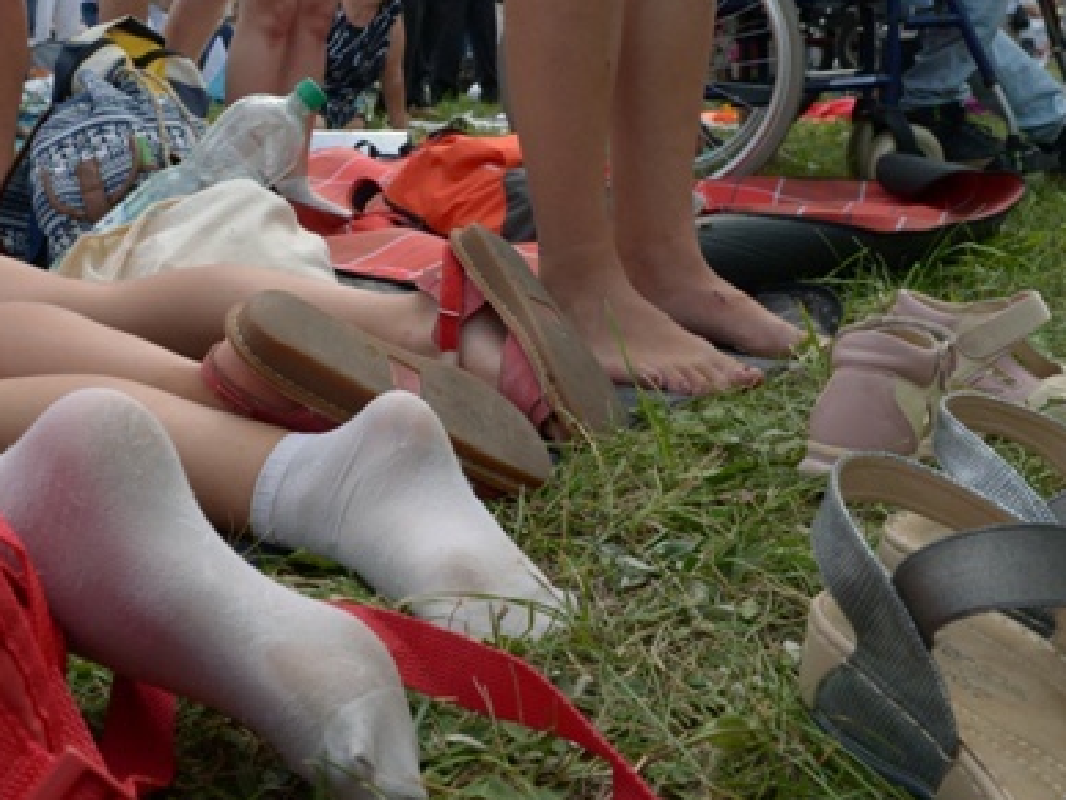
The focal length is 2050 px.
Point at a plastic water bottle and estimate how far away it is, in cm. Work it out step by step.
Position in the image: (234, 149)
Edges: (97, 226), (325, 97)
Apparent size = √((325 - 97)² + (226 - 97)²) = 262 px
Actual size ≈ 26.1 cm
Distance = focal length · actual size / apparent size = 2050 · 26.1 / 262 = 204.2 cm
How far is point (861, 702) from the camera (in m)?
1.00
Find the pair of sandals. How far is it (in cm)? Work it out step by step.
Position in the image: (364, 369)
Edges: (210, 353), (611, 386)
Apparent size = √((611 - 210)² + (386 - 353)²) = 402 px
Actual size ≈ 25.6 cm
Distance = focal length · actual size / apparent size = 2050 · 25.6 / 402 = 130.5 cm
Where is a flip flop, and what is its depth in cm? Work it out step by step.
Position in the image: (358, 372)
Edges: (226, 339), (548, 454)
Apparent size = √((548 - 226)² + (454 - 339)²) = 342 px
Actual size ≈ 21.2 cm
Distance = focal length · actual size / apparent size = 2050 · 21.2 / 342 = 127.1 cm
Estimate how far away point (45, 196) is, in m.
2.01
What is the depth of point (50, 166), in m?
2.01
